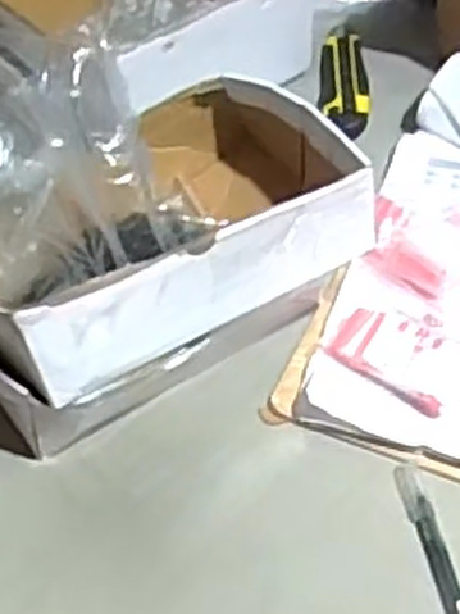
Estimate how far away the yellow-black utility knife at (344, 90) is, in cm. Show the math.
Opposite edges: (347, 28), (342, 131)
True size across the view: about 8.8 cm
Size in pixels = sqrt((347 - 342)^2 + (131 - 28)^2) = 103 px
Focal length: about 1010 px
Depth = focal length * true size / size in pixels = 1010 * 8.8 / 103 = 86.3 cm
